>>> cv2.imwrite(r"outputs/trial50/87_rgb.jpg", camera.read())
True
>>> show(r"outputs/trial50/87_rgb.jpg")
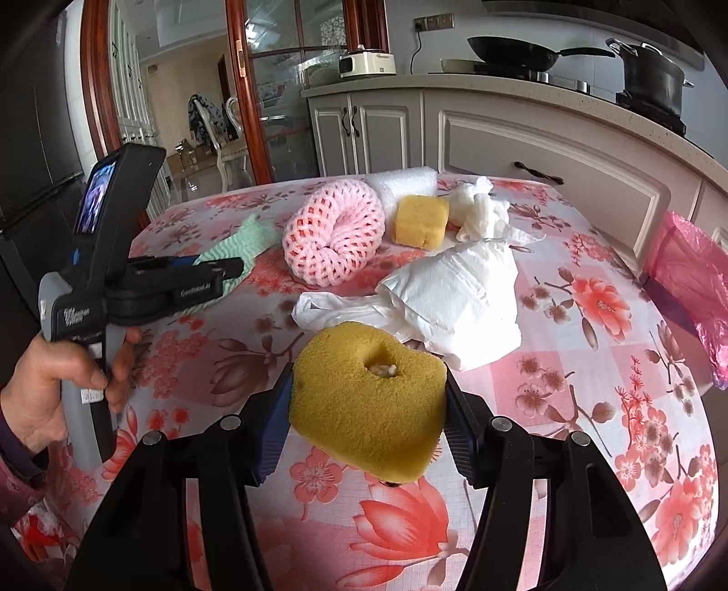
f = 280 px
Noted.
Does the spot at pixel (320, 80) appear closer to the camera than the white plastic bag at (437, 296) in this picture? No
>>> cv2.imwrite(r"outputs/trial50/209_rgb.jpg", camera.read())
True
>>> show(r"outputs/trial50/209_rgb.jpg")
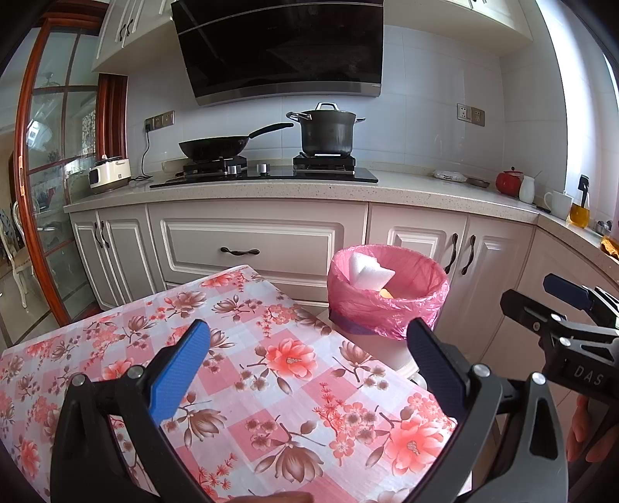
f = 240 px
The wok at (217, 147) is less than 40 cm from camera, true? No
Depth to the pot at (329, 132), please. Around 71.4 cm
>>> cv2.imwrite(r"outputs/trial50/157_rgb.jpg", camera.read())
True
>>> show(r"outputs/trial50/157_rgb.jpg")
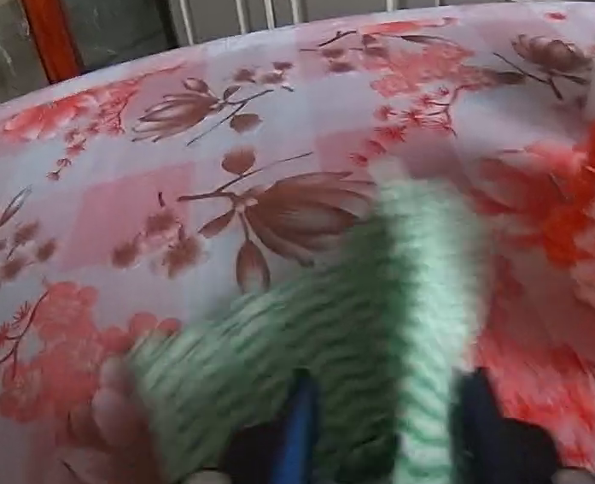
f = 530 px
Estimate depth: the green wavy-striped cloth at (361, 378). Around 12.6 cm
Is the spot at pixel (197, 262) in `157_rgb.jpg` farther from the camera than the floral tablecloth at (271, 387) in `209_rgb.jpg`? No
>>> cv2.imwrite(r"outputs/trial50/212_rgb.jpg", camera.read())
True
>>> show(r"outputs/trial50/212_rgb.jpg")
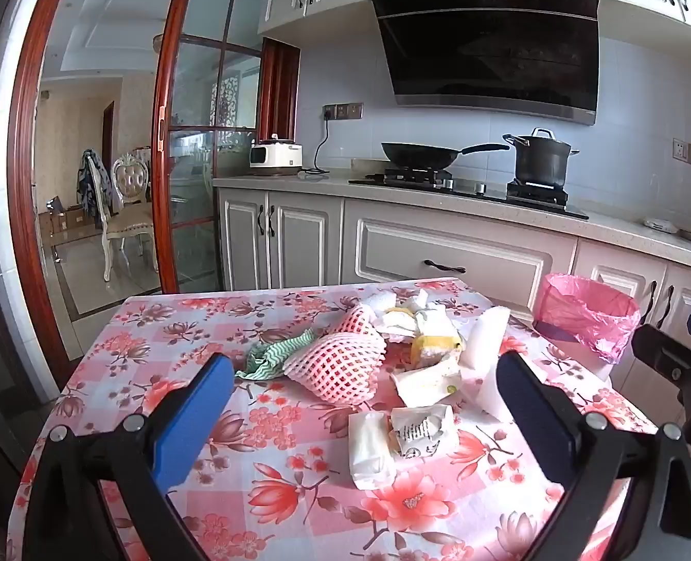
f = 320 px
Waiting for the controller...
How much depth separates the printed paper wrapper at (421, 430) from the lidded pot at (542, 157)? Around 53.3 cm
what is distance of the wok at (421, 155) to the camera Around 103.0 cm
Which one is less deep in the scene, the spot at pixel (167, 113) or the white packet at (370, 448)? The white packet at (370, 448)
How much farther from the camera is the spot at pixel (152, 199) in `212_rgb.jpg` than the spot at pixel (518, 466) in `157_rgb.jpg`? 120.6 cm
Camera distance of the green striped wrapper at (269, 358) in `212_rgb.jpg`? Around 37.9 cm
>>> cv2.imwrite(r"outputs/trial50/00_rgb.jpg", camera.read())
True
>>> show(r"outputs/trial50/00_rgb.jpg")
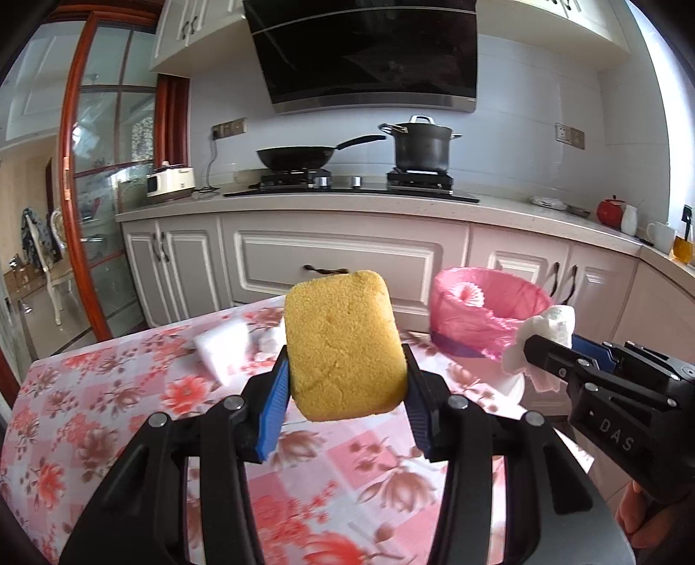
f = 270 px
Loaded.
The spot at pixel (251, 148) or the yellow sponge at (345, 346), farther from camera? The spot at pixel (251, 148)
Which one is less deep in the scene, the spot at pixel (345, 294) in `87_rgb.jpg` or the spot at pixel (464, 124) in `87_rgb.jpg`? The spot at pixel (345, 294) in `87_rgb.jpg`
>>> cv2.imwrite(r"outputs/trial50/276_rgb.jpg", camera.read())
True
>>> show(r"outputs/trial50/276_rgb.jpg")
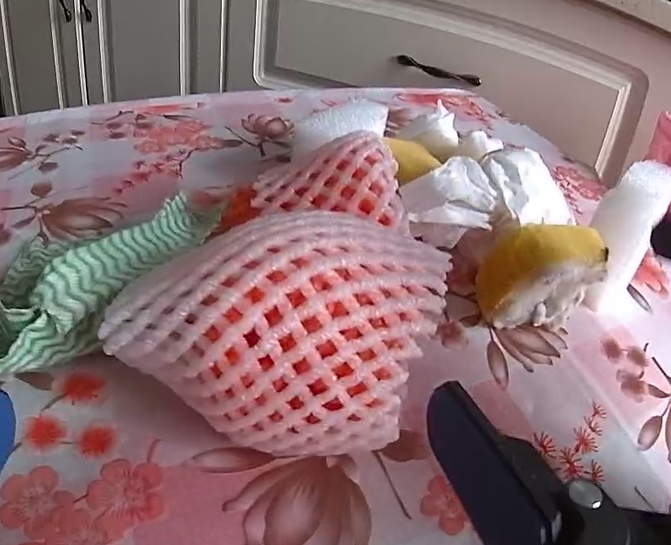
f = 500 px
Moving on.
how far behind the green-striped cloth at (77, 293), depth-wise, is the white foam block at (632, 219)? Around 8.7 cm
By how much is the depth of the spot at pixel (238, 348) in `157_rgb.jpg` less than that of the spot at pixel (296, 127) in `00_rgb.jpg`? 96.8 cm
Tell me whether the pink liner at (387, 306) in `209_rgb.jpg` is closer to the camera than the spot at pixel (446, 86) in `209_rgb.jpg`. Yes
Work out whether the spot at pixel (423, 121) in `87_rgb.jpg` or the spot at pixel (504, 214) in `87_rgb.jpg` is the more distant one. The spot at pixel (423, 121) in `87_rgb.jpg`
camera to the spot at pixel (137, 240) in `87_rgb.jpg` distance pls Around 40.1 cm
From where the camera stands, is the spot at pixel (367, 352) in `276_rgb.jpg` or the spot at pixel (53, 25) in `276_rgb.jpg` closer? The spot at pixel (367, 352) in `276_rgb.jpg`
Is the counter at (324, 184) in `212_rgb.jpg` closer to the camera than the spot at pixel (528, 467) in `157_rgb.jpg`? No
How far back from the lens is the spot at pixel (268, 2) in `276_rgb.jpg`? Around 72.1 cm
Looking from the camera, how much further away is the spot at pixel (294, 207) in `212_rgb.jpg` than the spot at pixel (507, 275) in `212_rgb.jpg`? Around 37.6 cm
